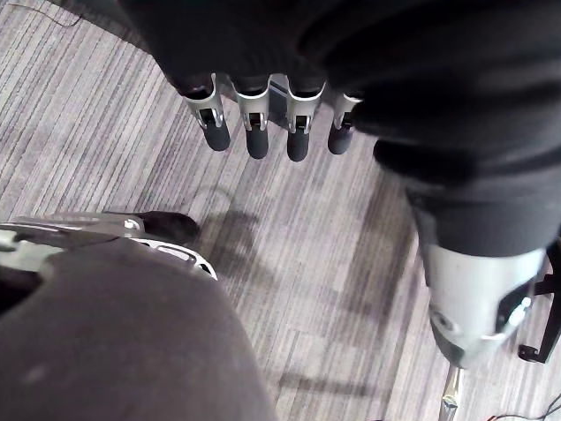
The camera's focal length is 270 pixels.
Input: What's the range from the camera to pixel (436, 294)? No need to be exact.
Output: 3 inches
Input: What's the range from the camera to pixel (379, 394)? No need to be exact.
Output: 27 inches
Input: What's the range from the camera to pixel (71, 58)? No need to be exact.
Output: 21 inches
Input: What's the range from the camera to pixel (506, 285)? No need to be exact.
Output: 3 inches
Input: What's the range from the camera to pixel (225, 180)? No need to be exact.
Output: 24 inches
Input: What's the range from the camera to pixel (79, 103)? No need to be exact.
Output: 21 inches
